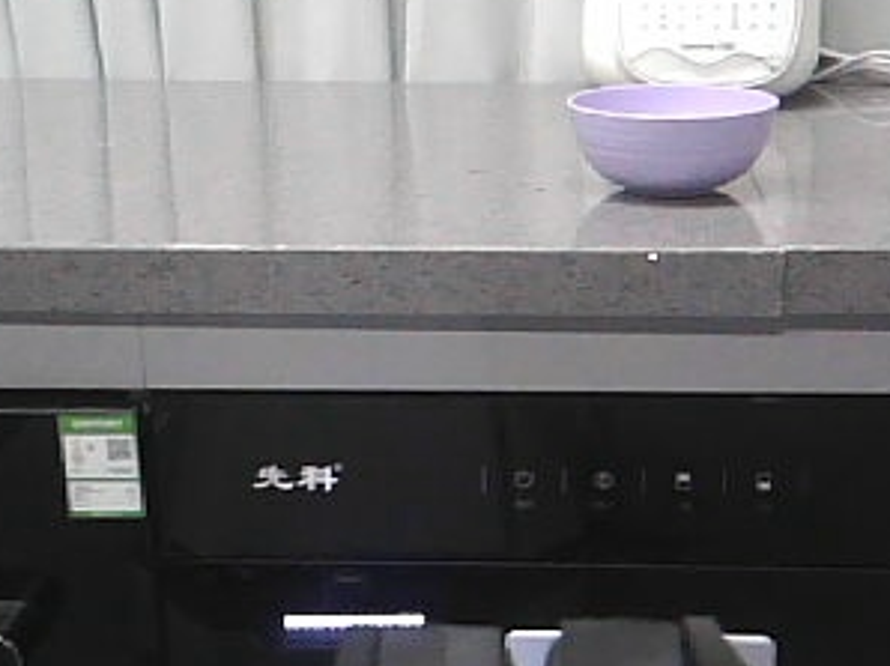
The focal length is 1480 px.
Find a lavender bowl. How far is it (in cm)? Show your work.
Location: (652, 138)
Edge pixels: (580, 140), (766, 140)
Span in pixels = 766 - 580 = 186 px
True span ≈ 11.4 cm
Distance from the camera = focal length · true span / span in pixels = 1480 · 11.4 / 186 = 90.7 cm
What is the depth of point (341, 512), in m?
0.892
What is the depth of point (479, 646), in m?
0.106
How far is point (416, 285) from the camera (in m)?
0.834
